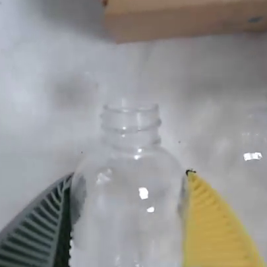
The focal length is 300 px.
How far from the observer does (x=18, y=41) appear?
5.53 inches

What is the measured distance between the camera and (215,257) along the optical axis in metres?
0.085

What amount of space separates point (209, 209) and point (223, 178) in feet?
0.148

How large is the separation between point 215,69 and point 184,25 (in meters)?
0.038

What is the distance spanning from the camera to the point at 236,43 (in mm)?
143

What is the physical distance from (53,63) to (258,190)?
117mm

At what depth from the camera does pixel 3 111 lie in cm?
14.3

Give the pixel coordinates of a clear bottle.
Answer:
[130,132]

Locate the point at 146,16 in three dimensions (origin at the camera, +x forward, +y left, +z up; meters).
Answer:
(0.092, -0.004, 0.036)

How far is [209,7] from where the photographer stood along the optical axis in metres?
0.089

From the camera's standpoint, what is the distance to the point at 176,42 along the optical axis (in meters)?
0.142

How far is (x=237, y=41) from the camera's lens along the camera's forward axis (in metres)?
0.143

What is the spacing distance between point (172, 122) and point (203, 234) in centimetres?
6.3

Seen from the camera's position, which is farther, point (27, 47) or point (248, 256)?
point (27, 47)

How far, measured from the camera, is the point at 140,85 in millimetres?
144

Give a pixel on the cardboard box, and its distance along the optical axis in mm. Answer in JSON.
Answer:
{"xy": [215, 7], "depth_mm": 89}

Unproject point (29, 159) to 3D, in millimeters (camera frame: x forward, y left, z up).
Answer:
(145, 52, -13)
